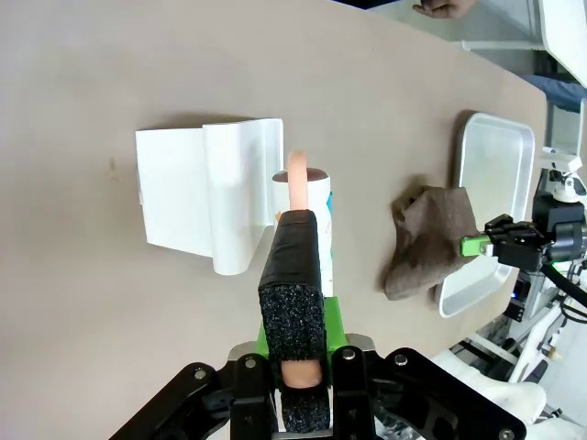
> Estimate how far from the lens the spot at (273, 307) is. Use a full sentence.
In this image, the depth of the spot at (273, 307) is roughly 103 millimetres.
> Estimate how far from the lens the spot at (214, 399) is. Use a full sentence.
In this image, the depth of the spot at (214, 399) is roughly 97 millimetres.
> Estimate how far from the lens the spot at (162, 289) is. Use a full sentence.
In this image, the depth of the spot at (162, 289) is roughly 310 millimetres.
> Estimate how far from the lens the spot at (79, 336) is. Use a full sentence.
In this image, the depth of the spot at (79, 336) is roughly 276 millimetres.
